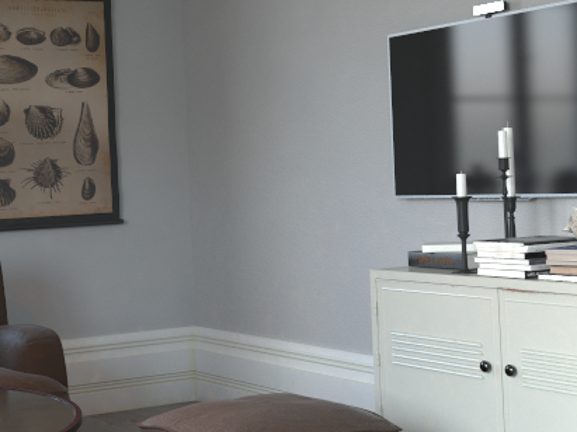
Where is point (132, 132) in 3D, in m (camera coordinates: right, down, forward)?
(-0.74, -0.40, 5.86)

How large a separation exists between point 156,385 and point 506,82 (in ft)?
8.16

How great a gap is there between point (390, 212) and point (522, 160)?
75 centimetres

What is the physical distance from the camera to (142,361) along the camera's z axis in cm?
585

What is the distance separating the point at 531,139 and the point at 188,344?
7.95 ft

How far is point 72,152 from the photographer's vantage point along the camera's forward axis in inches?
222

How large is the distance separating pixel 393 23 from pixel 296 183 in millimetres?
892

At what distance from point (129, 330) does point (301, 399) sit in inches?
95.1

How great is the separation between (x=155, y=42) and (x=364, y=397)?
6.74 feet

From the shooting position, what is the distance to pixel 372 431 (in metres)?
3.33

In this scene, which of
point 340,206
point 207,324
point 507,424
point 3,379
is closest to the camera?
point 507,424

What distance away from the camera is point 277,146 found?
5.39 metres

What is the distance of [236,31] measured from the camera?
5.61 metres

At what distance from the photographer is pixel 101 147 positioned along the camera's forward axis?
5.73m

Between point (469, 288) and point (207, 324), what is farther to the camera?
point (207, 324)

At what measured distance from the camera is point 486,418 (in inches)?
144

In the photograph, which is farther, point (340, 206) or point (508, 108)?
point (340, 206)

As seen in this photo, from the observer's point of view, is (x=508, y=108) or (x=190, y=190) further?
(x=190, y=190)

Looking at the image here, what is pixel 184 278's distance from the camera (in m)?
6.02

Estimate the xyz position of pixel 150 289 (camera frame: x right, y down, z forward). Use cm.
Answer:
(-66, 35, 592)

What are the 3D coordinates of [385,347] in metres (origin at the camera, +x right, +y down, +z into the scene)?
(0.30, 0.42, 4.03)

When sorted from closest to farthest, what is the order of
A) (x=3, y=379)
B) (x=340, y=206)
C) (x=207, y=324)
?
(x=3, y=379)
(x=340, y=206)
(x=207, y=324)

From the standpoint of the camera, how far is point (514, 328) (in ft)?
11.7
